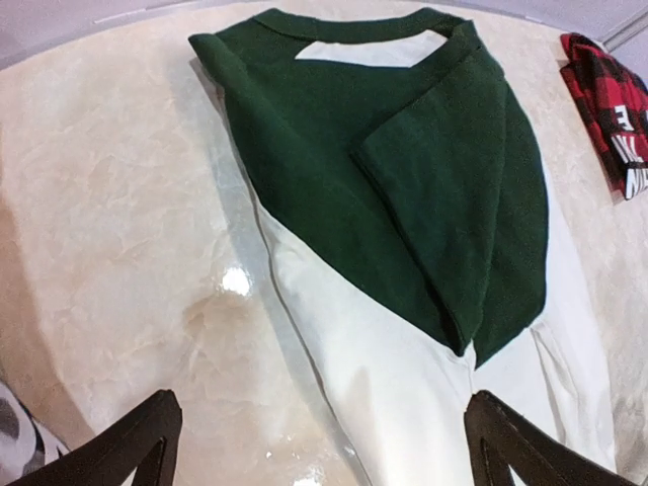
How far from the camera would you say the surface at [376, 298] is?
Roughly 192 mm
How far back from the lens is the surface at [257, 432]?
Roughly 175 mm
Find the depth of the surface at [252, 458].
Roughly 171 mm
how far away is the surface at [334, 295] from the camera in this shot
Roughly 189 mm
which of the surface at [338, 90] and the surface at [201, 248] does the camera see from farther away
The surface at [338, 90]
